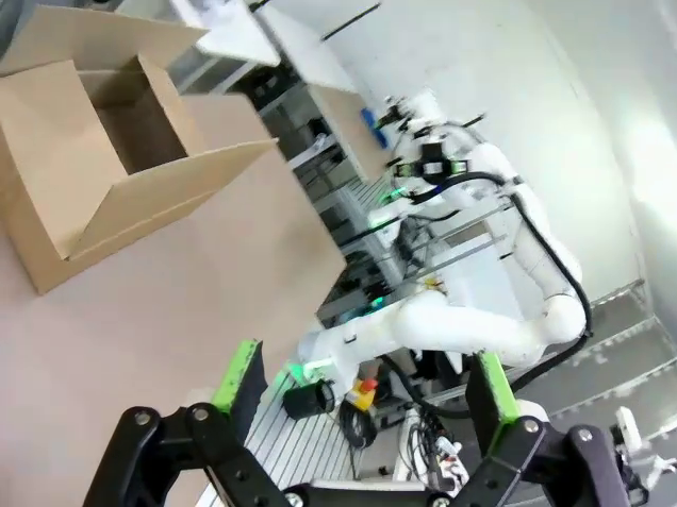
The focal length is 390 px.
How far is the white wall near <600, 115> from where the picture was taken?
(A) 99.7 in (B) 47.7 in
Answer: A
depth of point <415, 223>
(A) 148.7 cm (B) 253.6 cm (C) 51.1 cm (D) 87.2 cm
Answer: B
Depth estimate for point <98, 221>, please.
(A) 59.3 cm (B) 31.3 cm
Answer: B
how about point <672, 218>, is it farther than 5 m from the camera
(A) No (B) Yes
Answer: A
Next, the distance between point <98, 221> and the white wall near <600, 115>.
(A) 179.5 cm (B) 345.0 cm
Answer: B
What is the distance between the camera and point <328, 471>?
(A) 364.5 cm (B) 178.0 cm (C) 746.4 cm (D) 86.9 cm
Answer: D
